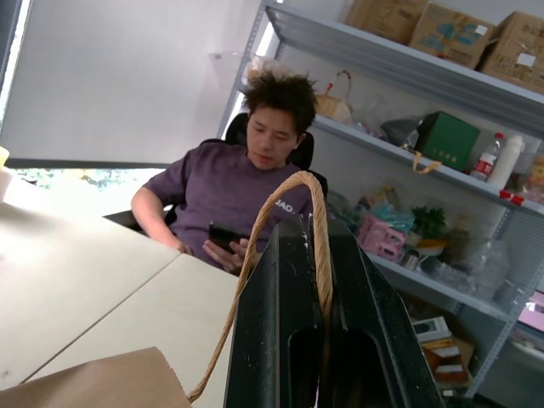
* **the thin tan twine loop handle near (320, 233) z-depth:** 7.3 centimetres
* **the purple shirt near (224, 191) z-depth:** 96.8 centimetres
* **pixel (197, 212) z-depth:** 97.3 centimetres
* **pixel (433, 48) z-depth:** 135.1 centimetres
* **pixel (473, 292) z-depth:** 146.1 centimetres
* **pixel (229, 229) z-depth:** 83.1 centimetres
